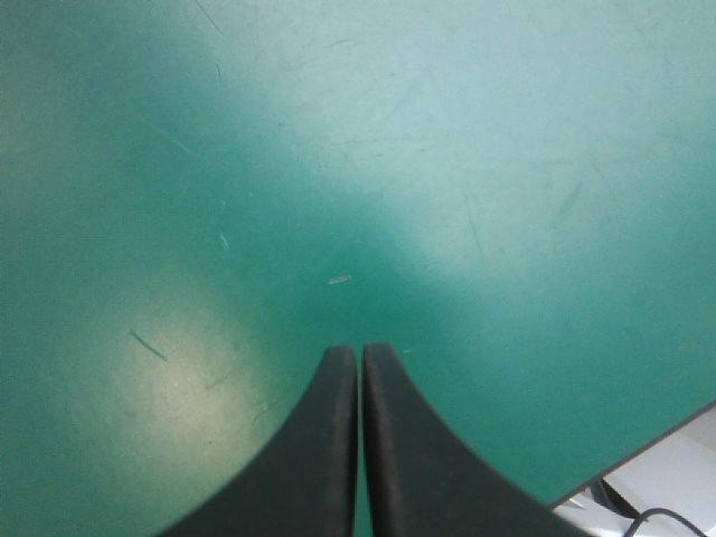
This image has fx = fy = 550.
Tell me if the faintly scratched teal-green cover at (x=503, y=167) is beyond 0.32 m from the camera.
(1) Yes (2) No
(2)
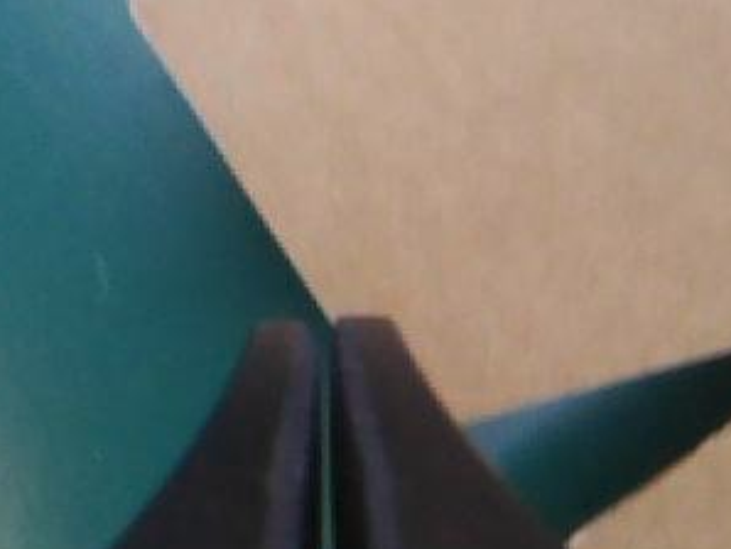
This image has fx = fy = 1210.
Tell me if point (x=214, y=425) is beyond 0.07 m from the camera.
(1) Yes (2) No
(1)
